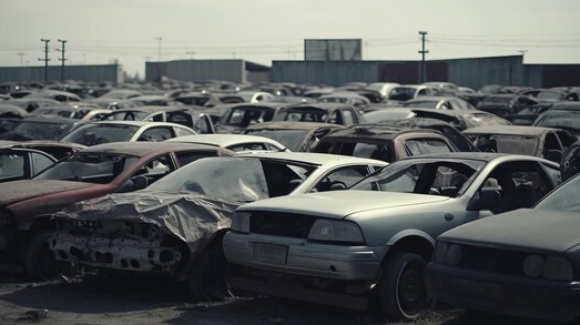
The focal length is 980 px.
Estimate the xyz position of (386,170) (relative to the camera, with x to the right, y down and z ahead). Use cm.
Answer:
(107, 9, 1083)

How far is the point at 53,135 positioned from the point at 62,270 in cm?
969

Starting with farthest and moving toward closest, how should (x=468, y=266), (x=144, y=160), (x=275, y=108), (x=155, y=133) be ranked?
(x=275, y=108) > (x=155, y=133) > (x=144, y=160) > (x=468, y=266)

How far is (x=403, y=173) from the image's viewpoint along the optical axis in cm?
1066

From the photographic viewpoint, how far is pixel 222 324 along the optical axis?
349 inches

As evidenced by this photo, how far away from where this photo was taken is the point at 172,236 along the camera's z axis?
9.48 meters

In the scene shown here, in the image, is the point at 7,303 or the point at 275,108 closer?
the point at 7,303

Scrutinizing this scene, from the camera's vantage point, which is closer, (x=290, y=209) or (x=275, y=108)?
(x=290, y=209)

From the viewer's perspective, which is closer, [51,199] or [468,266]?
[468,266]

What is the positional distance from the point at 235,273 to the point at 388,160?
450 cm

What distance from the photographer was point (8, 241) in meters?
10.5

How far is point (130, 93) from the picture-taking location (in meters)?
44.5

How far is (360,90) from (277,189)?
135 feet

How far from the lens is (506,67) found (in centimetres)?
6825

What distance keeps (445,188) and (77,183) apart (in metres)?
4.24

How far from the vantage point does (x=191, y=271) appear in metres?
9.69

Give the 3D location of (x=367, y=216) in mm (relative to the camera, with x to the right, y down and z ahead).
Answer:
(701, 491, 8841)

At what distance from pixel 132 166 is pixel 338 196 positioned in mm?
3026

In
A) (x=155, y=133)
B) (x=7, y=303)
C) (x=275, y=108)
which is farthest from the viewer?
(x=275, y=108)

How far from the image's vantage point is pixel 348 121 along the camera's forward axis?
23.7 m

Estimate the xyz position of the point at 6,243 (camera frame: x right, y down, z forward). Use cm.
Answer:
(-306, 87, 1053)

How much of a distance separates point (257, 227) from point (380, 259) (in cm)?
128

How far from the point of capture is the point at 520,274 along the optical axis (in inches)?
307
